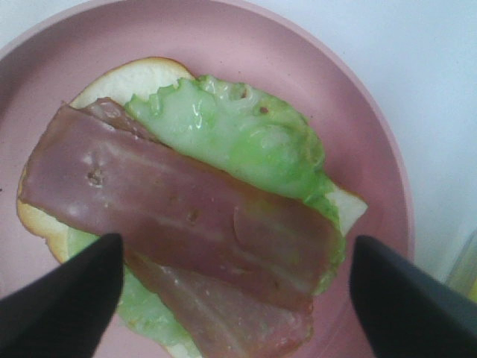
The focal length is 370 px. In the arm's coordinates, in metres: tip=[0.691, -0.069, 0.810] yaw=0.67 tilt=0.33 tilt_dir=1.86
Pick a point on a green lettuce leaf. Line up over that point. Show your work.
Green lettuce leaf: at (238, 134)
Where the gripper would land: (226, 236)
Gap right in the picture ≈ 0.007 m
Gap up in the picture ≈ 0.042 m
Picture right, in the arm's axes = (cos(yaw), sin(yaw)) = (cos(0.67), sin(0.67)) = (0.784, 0.621)
Picture up, in the arm's axes = (-sin(yaw), cos(yaw)) = (-0.621, 0.784)
Move = gap right × picture right + gap up × picture up = 0.007 × (0.784, 0.621) + 0.042 × (-0.621, 0.784) = (-0.021, 0.037) m
Target = tip + move = (0.691, -0.069) + (-0.021, 0.037) = (0.670, -0.032) m
Distance to move = √((-0.021)² + 0.037²) = 0.043 m
Lined up already (within 0.02 m)? 0.043 ≥ 0.02, so no
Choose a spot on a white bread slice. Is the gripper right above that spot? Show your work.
White bread slice: at (127, 78)
Where the gripper would land: (226, 236)
Gap right in the picture ≈ -0.040 m
Gap up in the picture ≈ 0.065 m
Picture right, in the arm's axes = (cos(yaw), sin(yaw)) = (cos(0.67), sin(0.67)) = (0.784, 0.621)
Picture up, in the arm's axes = (-sin(yaw), cos(yaw)) = (-0.621, 0.784)
Move = gap right × picture right + gap up × picture up = -0.040 × (0.784, 0.621) + 0.065 × (-0.621, 0.784) = (-0.072, 0.026) m
Target = tip + move = (0.691, -0.069) + (-0.072, 0.026) = (0.619, -0.043) m
Distance to move = √((-0.072)² + 0.026²) = 0.077 m
Lined up (within 0.02 m)? 0.077 ≥ 0.02, so no
